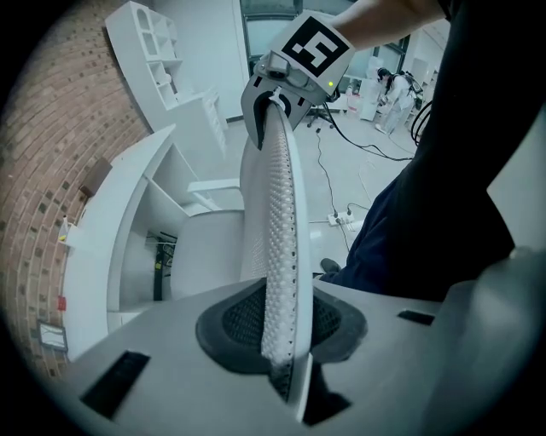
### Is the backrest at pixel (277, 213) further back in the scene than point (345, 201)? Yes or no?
no

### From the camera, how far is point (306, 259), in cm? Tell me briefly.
In this image, the depth of point (306, 259) is roughly 7.6 centimetres.

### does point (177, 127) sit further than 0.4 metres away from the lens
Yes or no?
yes

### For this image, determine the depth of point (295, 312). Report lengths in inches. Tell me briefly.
From the lens, point (295, 312) is about 2.5 inches away.

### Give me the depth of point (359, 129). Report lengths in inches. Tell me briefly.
From the lens, point (359, 129) is about 68.1 inches away.

